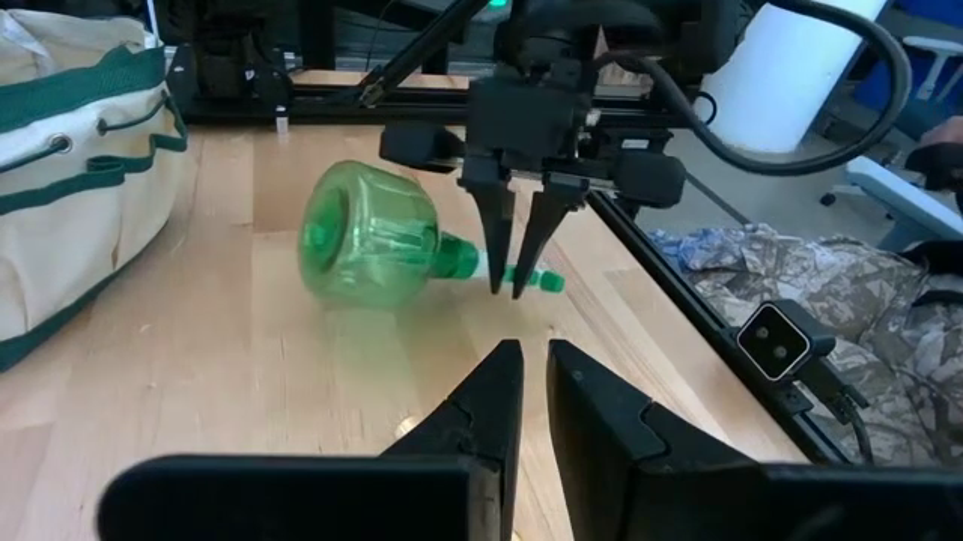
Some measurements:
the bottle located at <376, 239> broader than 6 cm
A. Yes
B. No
A
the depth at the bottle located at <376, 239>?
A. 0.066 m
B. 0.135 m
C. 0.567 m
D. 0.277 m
D
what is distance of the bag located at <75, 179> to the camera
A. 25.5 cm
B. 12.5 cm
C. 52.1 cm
A
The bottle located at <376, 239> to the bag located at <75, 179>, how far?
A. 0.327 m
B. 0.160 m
B
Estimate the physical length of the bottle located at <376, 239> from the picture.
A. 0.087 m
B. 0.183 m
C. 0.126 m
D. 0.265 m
C
